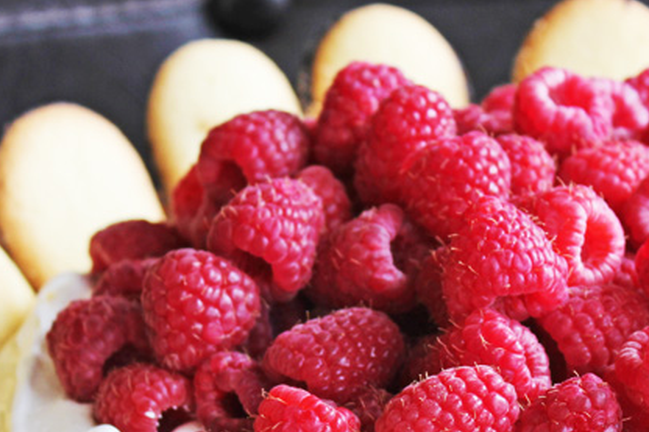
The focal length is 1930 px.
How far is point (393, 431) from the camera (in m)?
0.327
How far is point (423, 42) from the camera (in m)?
0.487
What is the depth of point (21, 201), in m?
0.437
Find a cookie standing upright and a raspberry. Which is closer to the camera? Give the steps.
Cookie standing upright: pixel (64, 187), depth: about 44.4 cm
Raspberry: pixel (450, 428), depth: about 32.3 cm
Depths: 32.3 < 44.4
Answer: raspberry
